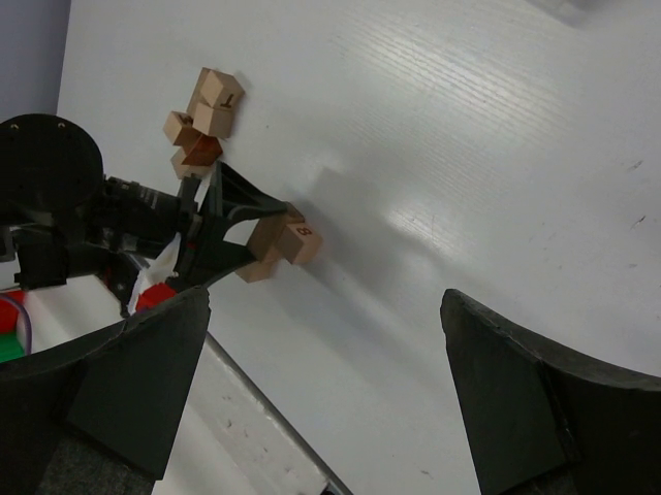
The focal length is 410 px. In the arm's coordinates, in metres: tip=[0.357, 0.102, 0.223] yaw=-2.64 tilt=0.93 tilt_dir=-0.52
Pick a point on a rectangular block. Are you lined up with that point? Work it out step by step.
Rectangular block: at (300, 242)
Spot straight below the gripper: (487, 242)
Error right in the image ~ -0.166 m
Error up in the image ~ -0.008 m
Image right, in the arm's axes = (cos(yaw), sin(yaw)) = (cos(-2.64), sin(-2.64)) = (-0.877, -0.481)
Image up, in the arm's axes = (-sin(yaw), cos(yaw)) = (0.481, -0.877)
Move = error right * image right + error up * image up = -0.166 * (-0.877, -0.481) + (-0.008) * (0.481, -0.877) = (0.142, 0.087) m
Target = tip + move = (0.357, 0.102) + (0.142, 0.087) = (0.499, 0.189) m
Length of the move = sqrt(0.142**2 + 0.087**2) = 0.167 m
Lined up (within 0.02 m)? 0.167 >= 0.02, so no
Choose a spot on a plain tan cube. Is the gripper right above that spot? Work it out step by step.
Plain tan cube: at (221, 90)
Spot straight below the gripper: (487, 242)
Error right in the image ~ -0.275 m
Error up in the image ~ 0.150 m
Image right, in the arm's axes = (cos(yaw), sin(yaw)) = (cos(-2.64), sin(-2.64)) = (-0.877, -0.481)
Image up, in the arm's axes = (-sin(yaw), cos(yaw)) = (0.481, -0.877)
Move = error right * image right + error up * image up = -0.275 * (-0.877, -0.481) + 0.150 * (0.481, -0.877) = (0.313, 0.001) m
Target = tip + move = (0.357, 0.102) + (0.313, 0.001) = (0.670, 0.103) m
Length of the move = sqrt(0.313**2 + 0.001**2) = 0.313 m
Lined up (within 0.02 m)? 0.313 >= 0.02, so no
